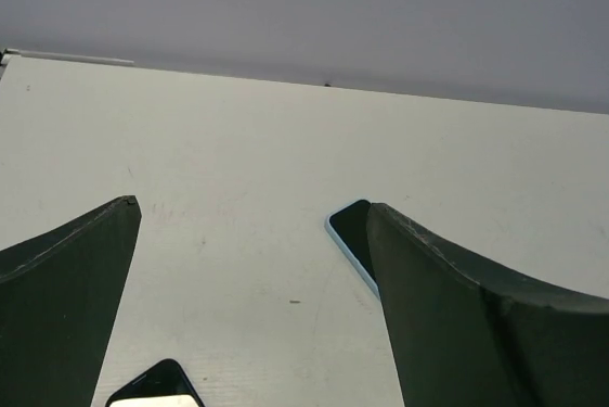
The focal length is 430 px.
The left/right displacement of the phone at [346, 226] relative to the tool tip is 10.4cm right.
